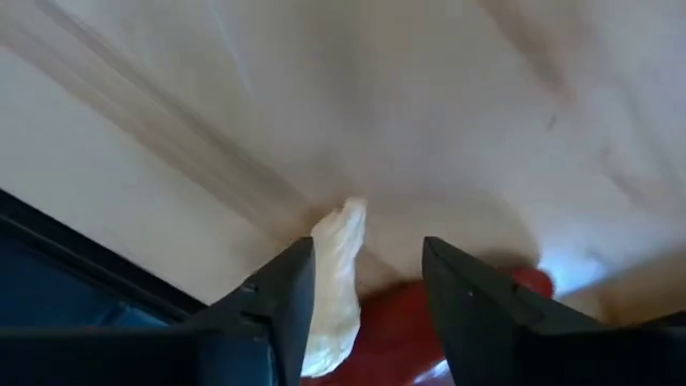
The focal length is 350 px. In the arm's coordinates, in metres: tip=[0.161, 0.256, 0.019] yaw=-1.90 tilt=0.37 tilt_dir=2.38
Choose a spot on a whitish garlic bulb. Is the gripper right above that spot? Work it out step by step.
Whitish garlic bulb: pixel (334, 281)
Going straight down, the gripper lands at: (381, 209)
Error right in the picture ≈ -0.012 m
Error up in the picture ≈ -0.014 m
Picture right, in the arm's axes = (cos(yaw), sin(yaw)) = (cos(-1.90), sin(-1.90)) = (-0.323, -0.946)
Picture up, in the arm's axes = (-sin(yaw), cos(yaw)) = (0.946, -0.323)
Move = error right * picture right + error up * picture up = -0.012 * (-0.323, -0.946) + (-0.014) * (0.946, -0.323) = (-0.009, 0.016) m
New position = tip + move = (0.161, 0.256) + (-0.009, 0.016) = (0.152, 0.272) m
Distance to move = sqrt((-0.009)^2 + 0.016^2) = 0.018 m
Lined up (within 0.02 m)? 0.018 < 0.02, so yes
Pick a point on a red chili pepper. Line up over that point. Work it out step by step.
Red chili pepper: pixel (399, 323)
Going straight down, the gripper lands at: (381, 209)
Error right in the picture ≈ 0.011 m
Error up in the picture ≈ -0.042 m
Picture right, in the arm's axes = (cos(yaw), sin(yaw)) = (cos(-1.90), sin(-1.90)) = (-0.323, -0.946)
Picture up, in the arm's axes = (-sin(yaw), cos(yaw)) = (0.946, -0.323)
Move = error right * picture right + error up * picture up = 0.011 * (-0.323, -0.946) + (-0.042) * (0.946, -0.323) = (-0.043, 0.003) m
New position = tip + move = (0.161, 0.256) + (-0.043, 0.003) = (0.118, 0.259) m
Distance to move = sqrt((-0.043)^2 + 0.003^2) = 0.043 m
Lined up to begin with (within 0.02 m)? 0.043 >= 0.02, so no
